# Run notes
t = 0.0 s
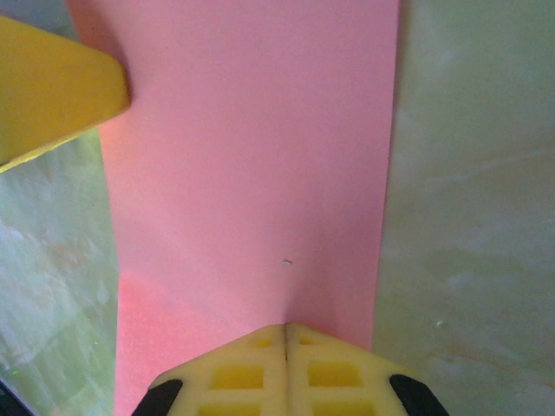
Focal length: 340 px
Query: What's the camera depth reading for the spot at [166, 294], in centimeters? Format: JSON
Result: {"answer_cm": 12.3}
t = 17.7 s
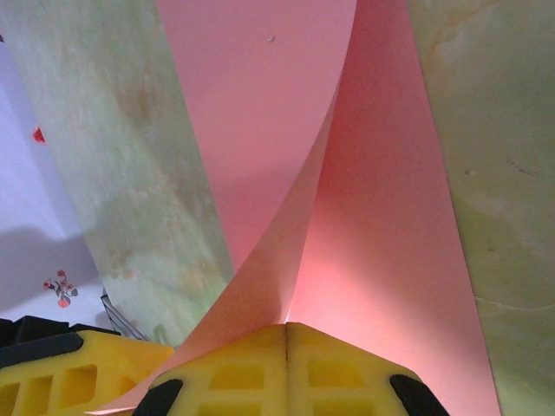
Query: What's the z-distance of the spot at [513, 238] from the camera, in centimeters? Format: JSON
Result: {"answer_cm": 6.9}
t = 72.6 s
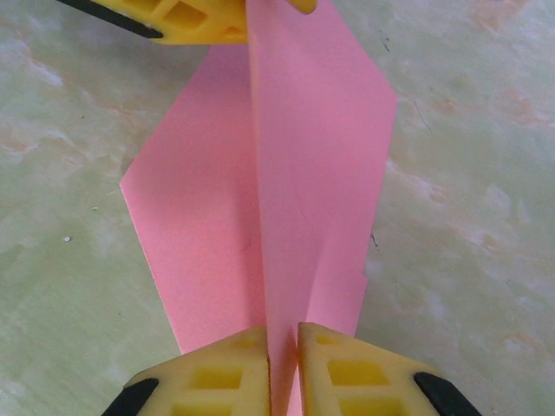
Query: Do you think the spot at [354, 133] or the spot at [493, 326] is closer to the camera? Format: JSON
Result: {"answer": "spot at [493, 326]"}
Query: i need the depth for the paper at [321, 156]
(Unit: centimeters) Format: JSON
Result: {"answer_cm": 14.9}
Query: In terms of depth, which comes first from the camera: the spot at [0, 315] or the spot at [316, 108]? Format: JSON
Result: {"answer": "spot at [0, 315]"}
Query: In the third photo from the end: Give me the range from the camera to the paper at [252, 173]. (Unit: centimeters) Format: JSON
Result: {"answer_cm": 8.5}
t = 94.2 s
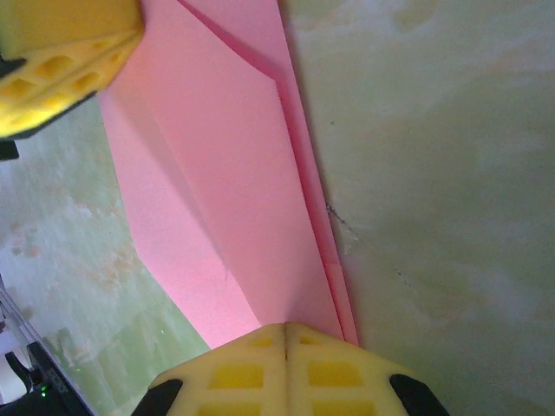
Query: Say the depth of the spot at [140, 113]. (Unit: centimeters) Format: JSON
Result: {"answer_cm": 11.9}
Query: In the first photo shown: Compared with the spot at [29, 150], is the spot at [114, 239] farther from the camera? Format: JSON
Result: {"answer": true}
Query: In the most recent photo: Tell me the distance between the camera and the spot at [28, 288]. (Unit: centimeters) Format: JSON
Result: {"answer_cm": 35.6}
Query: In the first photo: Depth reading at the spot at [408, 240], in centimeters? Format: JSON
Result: {"answer_cm": 6.8}
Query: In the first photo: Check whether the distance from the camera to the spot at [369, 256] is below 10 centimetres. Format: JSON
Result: {"answer": true}
